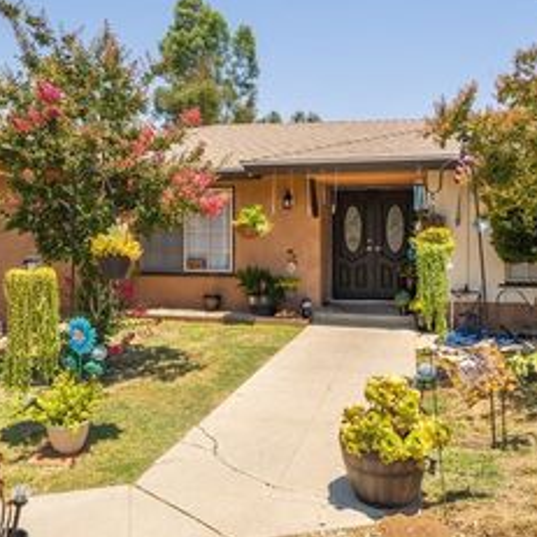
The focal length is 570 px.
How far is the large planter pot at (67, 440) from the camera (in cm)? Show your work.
Opposite edges: (45, 432), (89, 432)
Real size ≈ 39.4 cm
Size in the image = 89 − 45 = 44 px
Distance = focal length × real size ÷ size in the image = 570 × 39.4 ÷ 44 = 510.4 cm
